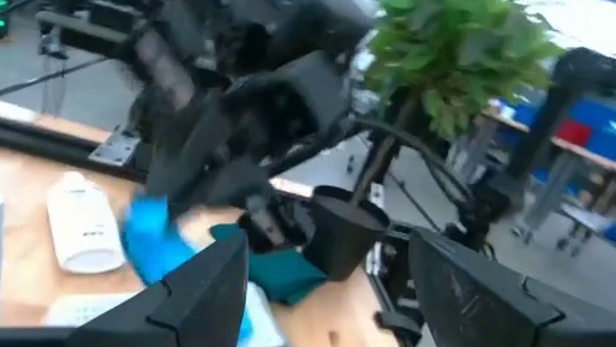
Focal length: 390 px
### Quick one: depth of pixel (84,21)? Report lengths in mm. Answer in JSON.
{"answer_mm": 941}

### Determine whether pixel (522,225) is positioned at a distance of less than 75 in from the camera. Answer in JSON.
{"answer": false}

